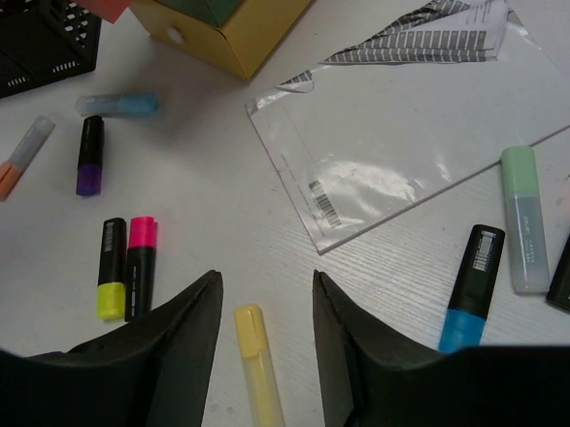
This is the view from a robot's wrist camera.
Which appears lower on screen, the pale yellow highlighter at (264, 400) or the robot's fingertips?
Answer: the pale yellow highlighter at (264, 400)
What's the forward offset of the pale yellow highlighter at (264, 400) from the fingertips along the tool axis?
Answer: 0.9 cm
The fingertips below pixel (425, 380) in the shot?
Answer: no
